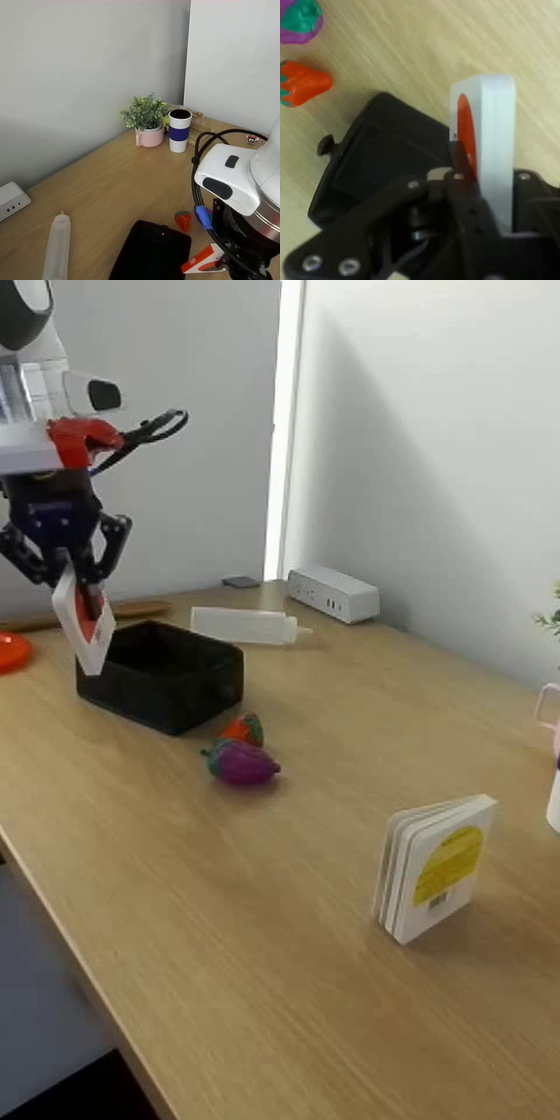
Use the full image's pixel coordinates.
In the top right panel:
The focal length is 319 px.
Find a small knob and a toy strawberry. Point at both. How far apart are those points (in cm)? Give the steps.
Small knob: pixel (326, 145), depth ≈ 33.1 cm
Toy strawberry: pixel (303, 82), depth ≈ 29.5 cm
Offset in the image plane ≈ 6.1 cm
Depth offset = 33.1 − 29.5 = 3.6 cm
Straight-line distance = √(offset in the image plane² + depth offset²) = √(6.1² + 3.6²) = 7.1 cm
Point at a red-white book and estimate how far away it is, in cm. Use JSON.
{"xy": [498, 128], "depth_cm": 11.8}
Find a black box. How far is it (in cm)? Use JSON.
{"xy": [389, 153], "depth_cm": 34.5}
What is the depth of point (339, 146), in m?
0.290
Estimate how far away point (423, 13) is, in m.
0.282
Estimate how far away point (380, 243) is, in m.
0.098
